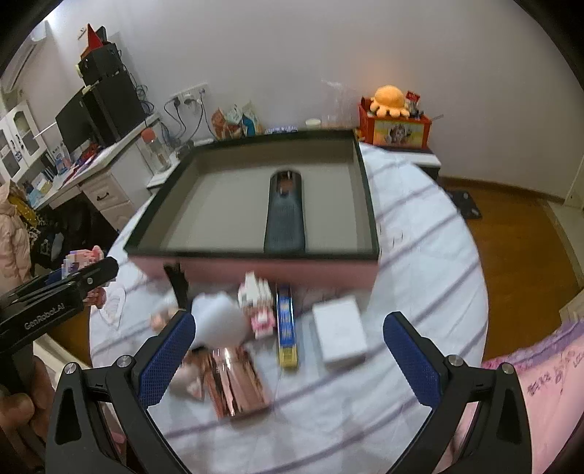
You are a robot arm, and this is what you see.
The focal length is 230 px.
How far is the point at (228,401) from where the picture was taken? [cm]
Estimated at 13.1 cm.

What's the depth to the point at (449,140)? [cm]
Approximately 99.1 cm.

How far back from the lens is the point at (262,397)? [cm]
It's 14.2 cm away.

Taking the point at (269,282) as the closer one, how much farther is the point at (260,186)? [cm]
Estimated 11.0 cm.

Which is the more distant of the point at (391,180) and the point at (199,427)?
The point at (391,180) sits farther back.

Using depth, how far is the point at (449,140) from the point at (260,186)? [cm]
My estimate is 135.1 cm.

